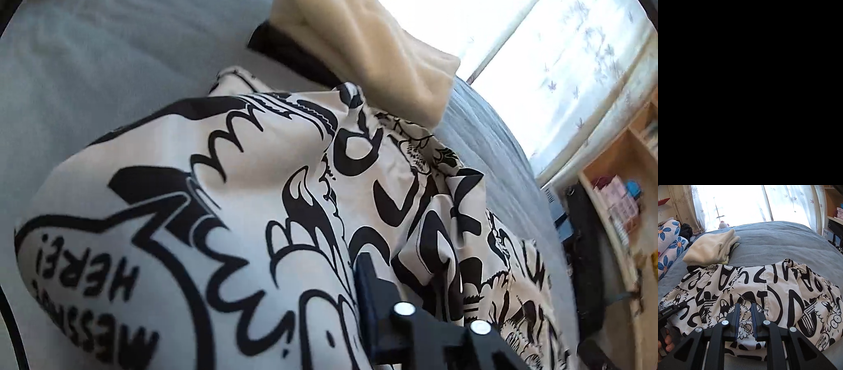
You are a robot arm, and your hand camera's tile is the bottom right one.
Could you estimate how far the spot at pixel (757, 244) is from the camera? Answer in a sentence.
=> Its depth is about 49.1 cm.
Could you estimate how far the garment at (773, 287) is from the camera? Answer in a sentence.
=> Its depth is about 19.8 cm.
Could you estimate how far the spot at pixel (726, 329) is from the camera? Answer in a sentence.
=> Its depth is about 6.7 cm.
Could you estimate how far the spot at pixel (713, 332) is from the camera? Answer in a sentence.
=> Its depth is about 5.7 cm.
